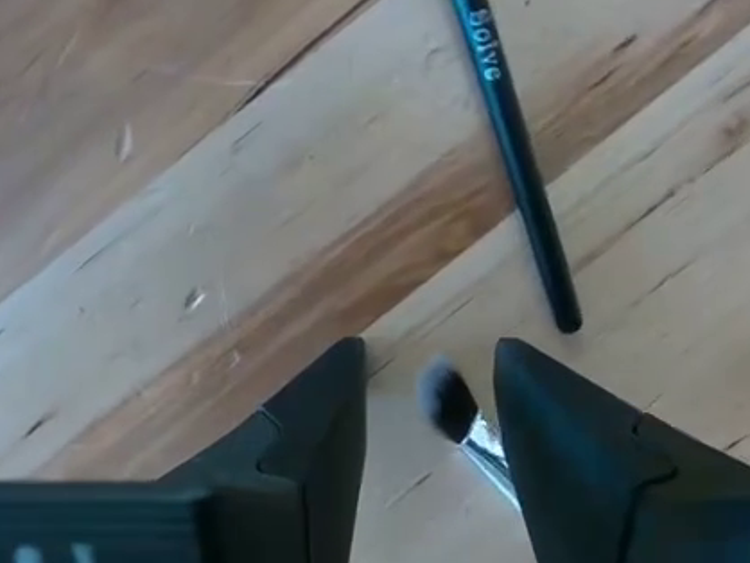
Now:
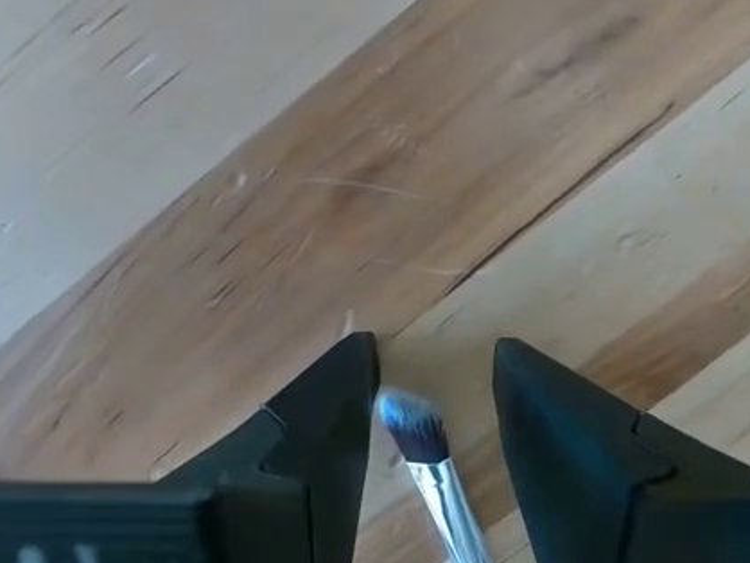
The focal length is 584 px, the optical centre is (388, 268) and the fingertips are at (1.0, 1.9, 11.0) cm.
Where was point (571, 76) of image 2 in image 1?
out of view
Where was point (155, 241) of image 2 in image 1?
out of view
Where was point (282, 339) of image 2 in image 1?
[49, 157]
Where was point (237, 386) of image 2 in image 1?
[7, 206]
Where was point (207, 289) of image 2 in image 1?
out of view
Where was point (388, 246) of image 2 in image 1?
[169, 52]
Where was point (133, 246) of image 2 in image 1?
out of view
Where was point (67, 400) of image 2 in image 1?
out of view
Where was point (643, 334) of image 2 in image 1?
[454, 165]
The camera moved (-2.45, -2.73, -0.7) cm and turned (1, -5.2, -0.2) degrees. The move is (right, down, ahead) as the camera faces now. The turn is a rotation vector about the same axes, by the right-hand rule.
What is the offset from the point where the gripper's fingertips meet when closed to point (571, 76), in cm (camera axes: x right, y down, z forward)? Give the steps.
Match in image 1: out of view, so can't triangulate
Depth ≈ 9.2 cm
Right of the camera = (x − centre x) × depth / focal length = (571 − 388) × 9.2 / 584 = 2.9 cm
Down from the camera = (y − centre y) × depth / focal length = (76 − 268) × 9.2 / 584 = -3.0 cm
From the fingertips = (right, down, depth) − fingertips = (2.9, -3.0, 9.2) − (1.0, 1.9, 11.0) = (1.9, -4.9, -1.8) cm
Between the fingers? no
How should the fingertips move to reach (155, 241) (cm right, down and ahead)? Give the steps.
Match in image 1: out of view, so can't triangulate
Depth ≈ 9.4 cm
Right of the camera = (x − centre x) × depth / focal length = (155 − 388) × 9.4 / 584 = -3.8 cm
Down from the camera = (y − centre y) × depth / focal length = (241 − 268) × 9.4 / 584 = -0.4 cm
From the fingertips = (right, down, depth) − fingertips = (-3.8, -0.4, 9.4) − (1.0, 1.9, 11.0) = (-4.8, -2.3, -1.6) cm
Between the fingers? no
